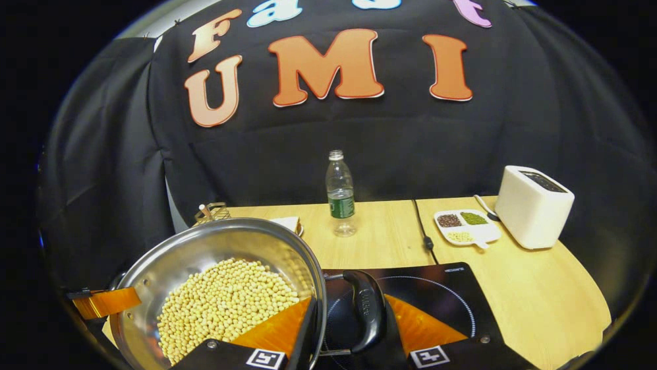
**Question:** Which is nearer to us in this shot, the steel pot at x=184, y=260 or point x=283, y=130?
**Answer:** steel pot at x=184, y=260

